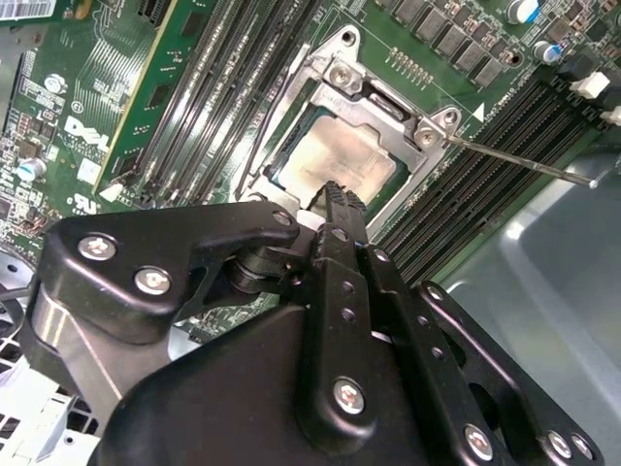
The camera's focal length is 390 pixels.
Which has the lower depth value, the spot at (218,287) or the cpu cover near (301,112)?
the spot at (218,287)

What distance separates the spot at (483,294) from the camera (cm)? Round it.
19 centimeters

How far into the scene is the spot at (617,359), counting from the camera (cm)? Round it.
13 centimeters

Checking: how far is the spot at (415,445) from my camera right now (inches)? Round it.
3 inches

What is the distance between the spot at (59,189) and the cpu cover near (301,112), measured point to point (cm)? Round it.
13 centimeters

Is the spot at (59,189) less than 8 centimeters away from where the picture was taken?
no

